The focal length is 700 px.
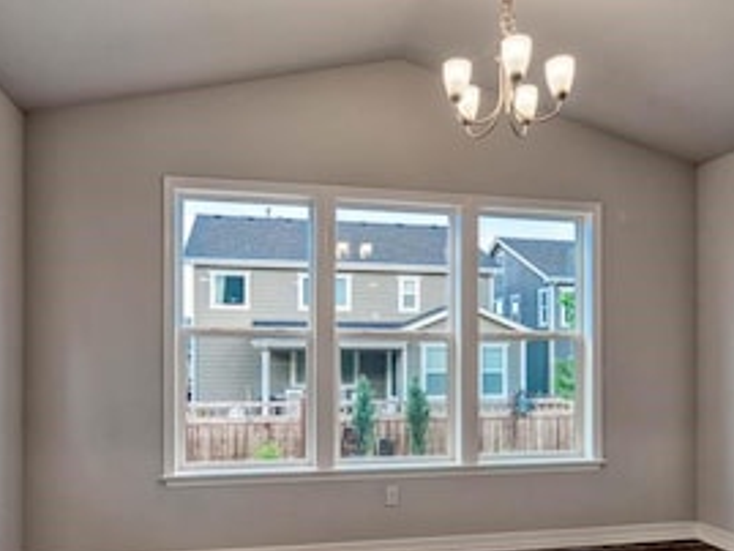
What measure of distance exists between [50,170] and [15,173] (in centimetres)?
20

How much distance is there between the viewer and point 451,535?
4.25 m

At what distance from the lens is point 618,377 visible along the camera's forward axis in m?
4.60

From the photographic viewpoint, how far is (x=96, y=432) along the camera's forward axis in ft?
13.0

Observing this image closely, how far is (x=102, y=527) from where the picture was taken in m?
3.90

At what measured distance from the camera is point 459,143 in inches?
180

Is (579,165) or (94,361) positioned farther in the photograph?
(579,165)

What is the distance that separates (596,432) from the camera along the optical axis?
4.55 metres

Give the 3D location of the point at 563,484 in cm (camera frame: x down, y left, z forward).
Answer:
(140, -131, 444)

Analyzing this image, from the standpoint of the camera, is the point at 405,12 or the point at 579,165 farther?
the point at 579,165

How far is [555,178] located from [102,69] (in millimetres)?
2769

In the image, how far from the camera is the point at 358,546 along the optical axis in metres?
4.12

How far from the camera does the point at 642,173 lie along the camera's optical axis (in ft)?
15.7

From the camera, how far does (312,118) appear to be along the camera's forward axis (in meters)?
4.40

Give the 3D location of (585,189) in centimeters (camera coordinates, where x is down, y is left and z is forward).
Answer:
(-54, -146, 469)

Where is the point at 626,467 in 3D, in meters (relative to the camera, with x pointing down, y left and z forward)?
(1.32, -1.76, 4.54)

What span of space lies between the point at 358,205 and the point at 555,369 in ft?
5.58

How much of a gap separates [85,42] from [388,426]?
8.74ft

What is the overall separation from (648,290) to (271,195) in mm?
2585

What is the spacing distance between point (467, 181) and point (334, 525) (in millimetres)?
2315
